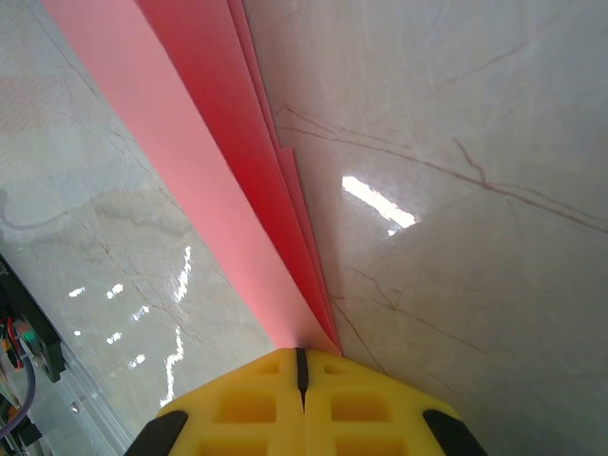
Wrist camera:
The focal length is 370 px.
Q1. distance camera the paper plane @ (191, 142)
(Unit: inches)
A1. 3.2 in from the camera.

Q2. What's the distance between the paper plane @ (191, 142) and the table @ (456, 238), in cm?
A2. Roughly 5.8 cm.

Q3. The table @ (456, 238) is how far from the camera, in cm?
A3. The camera is 5.8 cm from the table @ (456, 238).

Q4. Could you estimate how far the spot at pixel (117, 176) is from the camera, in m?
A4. Its depth is about 0.124 m.

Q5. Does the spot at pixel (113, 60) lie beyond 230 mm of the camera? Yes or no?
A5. no

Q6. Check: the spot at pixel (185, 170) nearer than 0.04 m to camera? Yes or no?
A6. no

